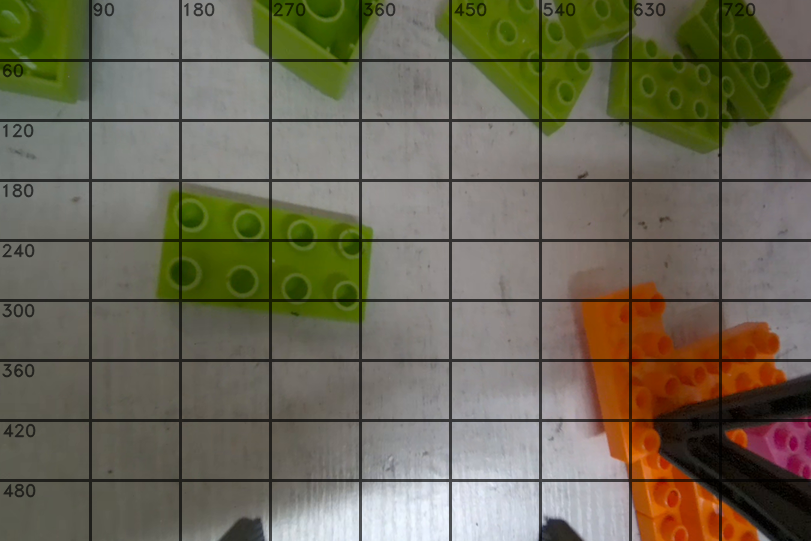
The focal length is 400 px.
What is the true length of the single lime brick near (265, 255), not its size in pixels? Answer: 6.2 centimeters end to end.
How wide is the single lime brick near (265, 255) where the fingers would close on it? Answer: About 3.1 centimeters, judging by the image.
